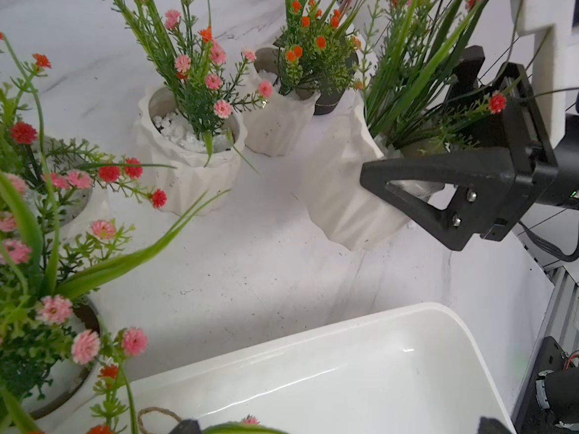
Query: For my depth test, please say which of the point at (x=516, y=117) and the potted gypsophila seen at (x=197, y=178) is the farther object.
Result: the potted gypsophila seen at (x=197, y=178)
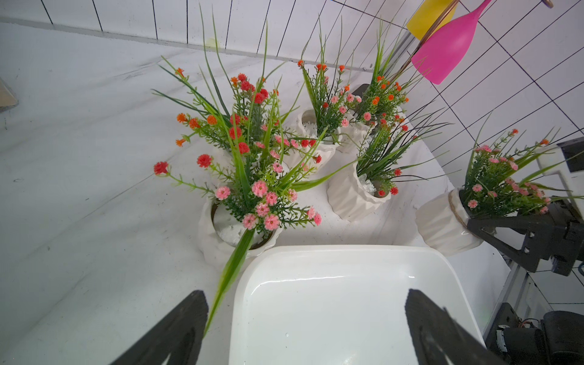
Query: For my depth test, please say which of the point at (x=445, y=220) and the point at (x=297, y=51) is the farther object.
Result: the point at (x=297, y=51)
